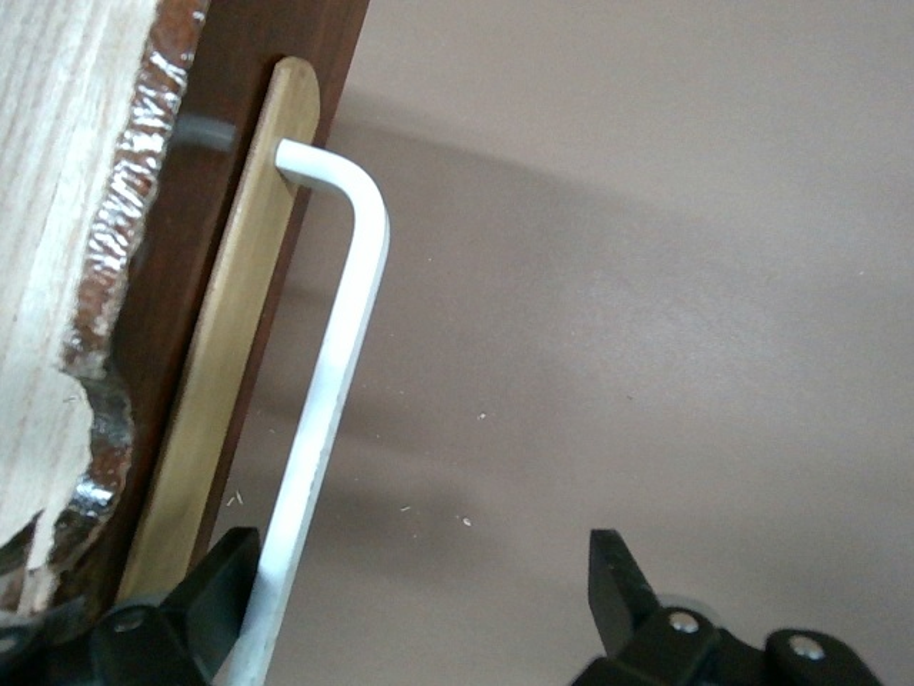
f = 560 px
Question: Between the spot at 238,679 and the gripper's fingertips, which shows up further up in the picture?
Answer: the gripper's fingertips

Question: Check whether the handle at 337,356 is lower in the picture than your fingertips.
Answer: no

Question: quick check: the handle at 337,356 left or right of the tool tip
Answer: left

